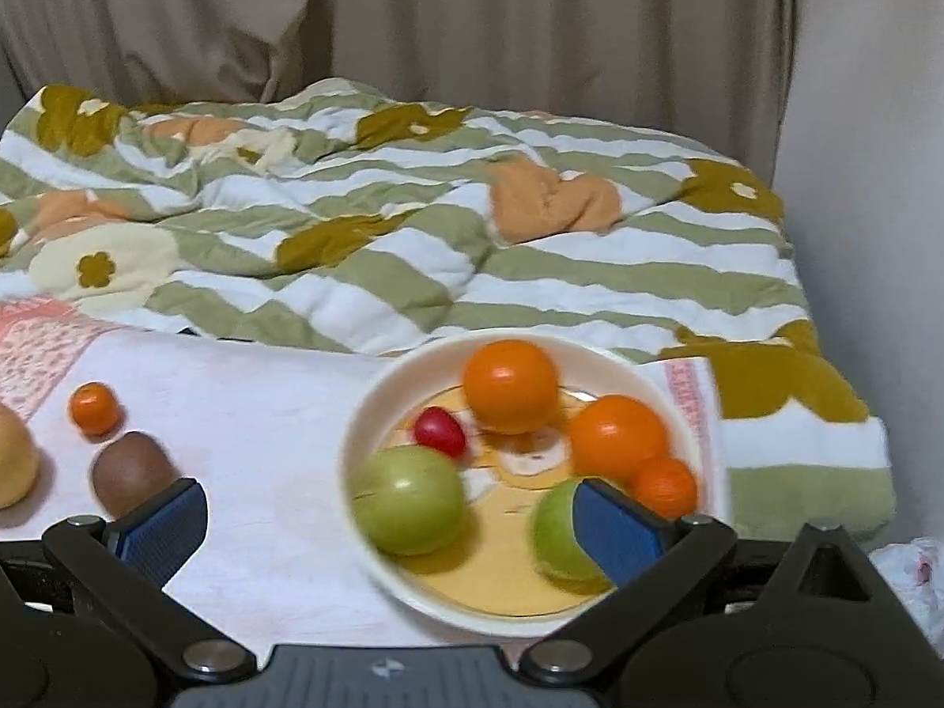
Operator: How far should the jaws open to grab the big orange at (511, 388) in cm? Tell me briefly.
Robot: Roughly 5.4cm.
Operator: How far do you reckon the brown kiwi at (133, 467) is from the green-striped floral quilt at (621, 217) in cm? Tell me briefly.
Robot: approx 79.2cm
